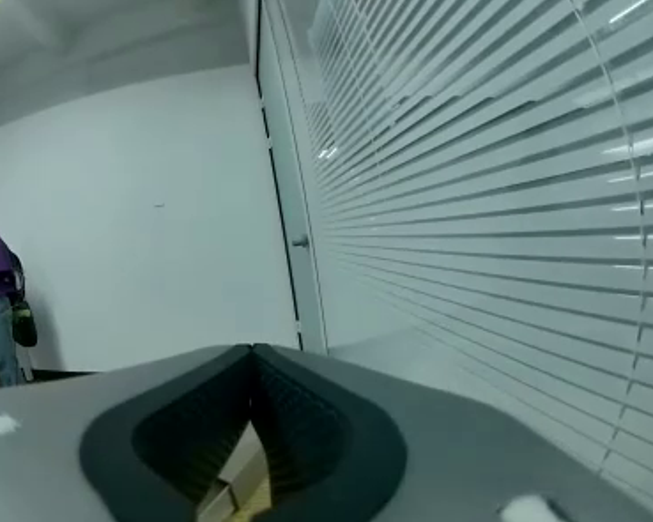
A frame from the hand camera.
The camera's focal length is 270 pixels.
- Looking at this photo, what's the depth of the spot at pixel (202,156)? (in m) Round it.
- 1.67 m
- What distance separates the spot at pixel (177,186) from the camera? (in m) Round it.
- 1.66 m
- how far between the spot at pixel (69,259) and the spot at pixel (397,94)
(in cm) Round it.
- 242 cm
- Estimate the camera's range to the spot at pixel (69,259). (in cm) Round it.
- 151 cm
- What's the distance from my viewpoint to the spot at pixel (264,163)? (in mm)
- 1785 mm
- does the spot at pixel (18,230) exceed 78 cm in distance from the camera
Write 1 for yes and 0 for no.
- 1
